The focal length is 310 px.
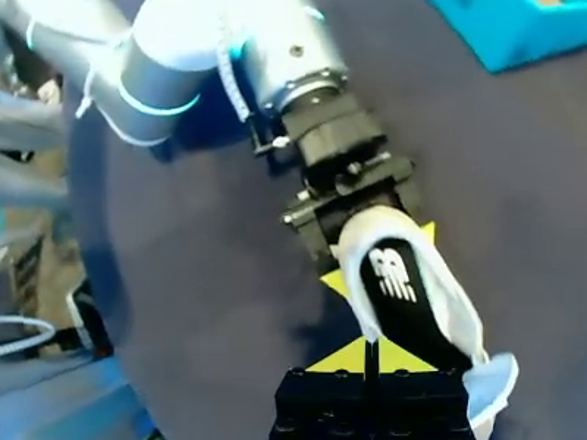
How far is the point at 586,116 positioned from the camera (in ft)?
0.939

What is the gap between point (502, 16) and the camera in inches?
9.37

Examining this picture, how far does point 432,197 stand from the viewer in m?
0.318

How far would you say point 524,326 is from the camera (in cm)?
27.7

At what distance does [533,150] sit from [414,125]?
0.165 meters

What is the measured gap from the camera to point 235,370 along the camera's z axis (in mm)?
334

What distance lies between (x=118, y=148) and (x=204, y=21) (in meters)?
0.271

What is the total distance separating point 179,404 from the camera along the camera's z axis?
342mm

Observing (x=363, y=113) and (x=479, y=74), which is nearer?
(x=363, y=113)

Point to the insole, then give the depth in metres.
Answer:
(395, 285), 0.278 metres

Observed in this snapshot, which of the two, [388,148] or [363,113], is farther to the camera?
[388,148]

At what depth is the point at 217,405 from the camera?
33.3 cm

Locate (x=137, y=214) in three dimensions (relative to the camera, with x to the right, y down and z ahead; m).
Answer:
(-0.215, -0.008, 0.382)

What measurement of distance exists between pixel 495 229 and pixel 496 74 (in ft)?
0.725

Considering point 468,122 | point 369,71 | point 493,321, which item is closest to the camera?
point 493,321

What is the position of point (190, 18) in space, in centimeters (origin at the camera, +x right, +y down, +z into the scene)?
(-9.9, -16.5, 21.1)

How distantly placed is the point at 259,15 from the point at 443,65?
0.244 metres

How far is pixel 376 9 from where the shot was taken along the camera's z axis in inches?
14.26
